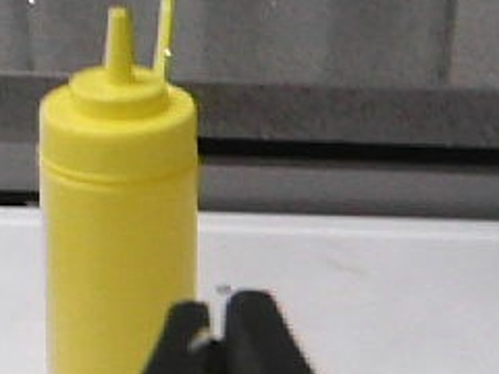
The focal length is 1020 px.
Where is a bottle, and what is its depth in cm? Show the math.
Pixel: (117, 144)
Edge pixels: (42, 205), (196, 205)
Apparent size = 196 - 42 = 154 px
Real size ≈ 5.8 cm
Depth = focal length × real size / apparent size = 1020 × 5.8 / 154 = 38.4 cm
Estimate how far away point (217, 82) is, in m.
0.617
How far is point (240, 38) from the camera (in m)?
0.696
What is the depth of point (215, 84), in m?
0.616
